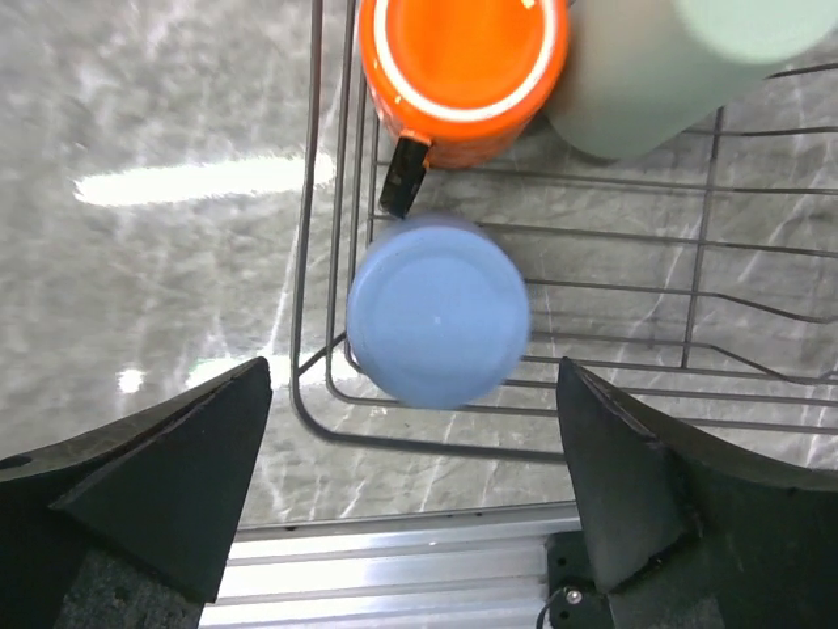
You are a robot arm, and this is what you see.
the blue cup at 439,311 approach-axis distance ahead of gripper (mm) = 26
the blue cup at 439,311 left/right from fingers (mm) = right: 8
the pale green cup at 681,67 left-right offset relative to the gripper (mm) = right: 90
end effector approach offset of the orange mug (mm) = 121
